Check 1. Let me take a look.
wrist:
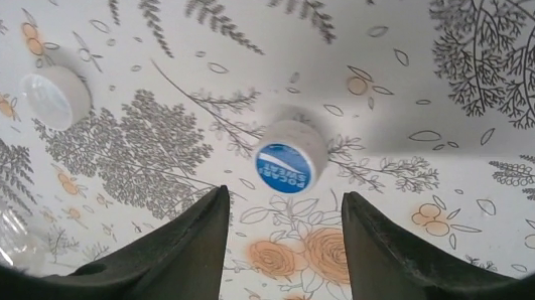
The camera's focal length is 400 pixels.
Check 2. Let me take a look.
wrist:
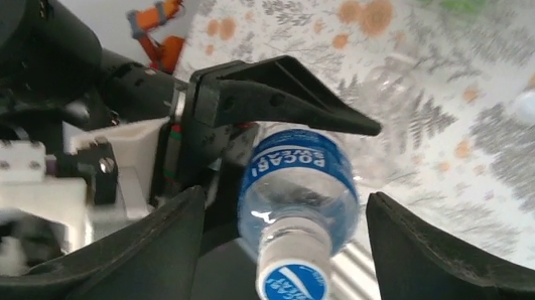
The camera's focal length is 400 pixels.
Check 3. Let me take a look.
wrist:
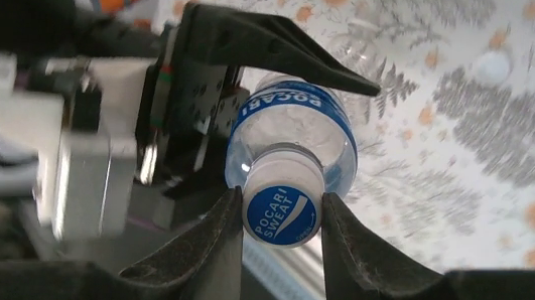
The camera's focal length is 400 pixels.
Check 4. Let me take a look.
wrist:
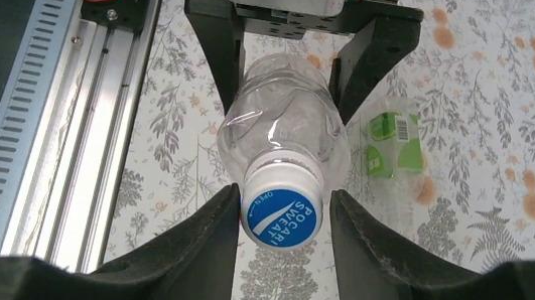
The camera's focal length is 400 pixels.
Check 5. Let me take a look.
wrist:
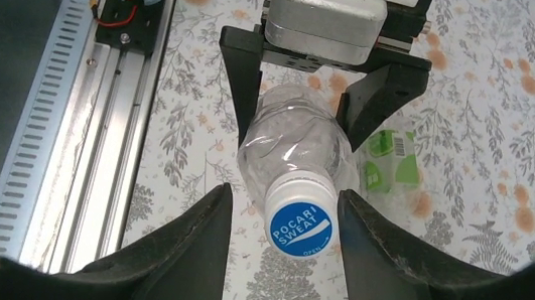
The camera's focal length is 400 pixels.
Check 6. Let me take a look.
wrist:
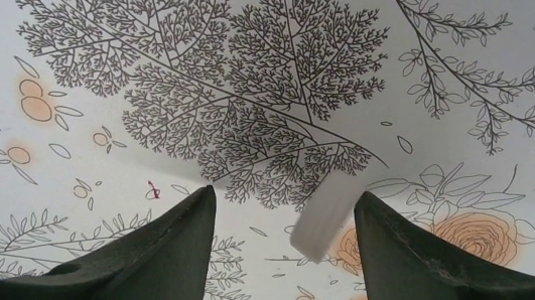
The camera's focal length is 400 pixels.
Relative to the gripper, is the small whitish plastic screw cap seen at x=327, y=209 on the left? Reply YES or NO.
NO.
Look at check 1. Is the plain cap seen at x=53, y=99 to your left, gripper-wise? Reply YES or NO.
YES.
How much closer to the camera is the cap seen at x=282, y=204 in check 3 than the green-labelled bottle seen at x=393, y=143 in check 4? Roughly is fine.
356 millimetres.
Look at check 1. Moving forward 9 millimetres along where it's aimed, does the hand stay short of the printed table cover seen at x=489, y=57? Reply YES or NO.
YES.
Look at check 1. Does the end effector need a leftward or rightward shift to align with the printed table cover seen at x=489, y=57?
Right.
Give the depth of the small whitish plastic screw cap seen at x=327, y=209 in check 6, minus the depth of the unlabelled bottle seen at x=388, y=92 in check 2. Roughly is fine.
-317 millimetres.
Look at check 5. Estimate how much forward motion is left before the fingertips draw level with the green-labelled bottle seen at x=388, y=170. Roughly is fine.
Around 221 millimetres.
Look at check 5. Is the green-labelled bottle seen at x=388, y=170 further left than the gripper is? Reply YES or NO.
NO.
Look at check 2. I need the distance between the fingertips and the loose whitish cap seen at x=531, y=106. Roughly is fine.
Around 331 millimetres.
